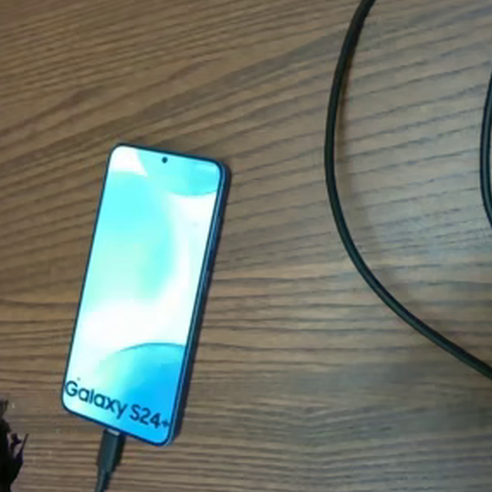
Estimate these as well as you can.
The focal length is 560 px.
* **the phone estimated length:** 0.16 meters
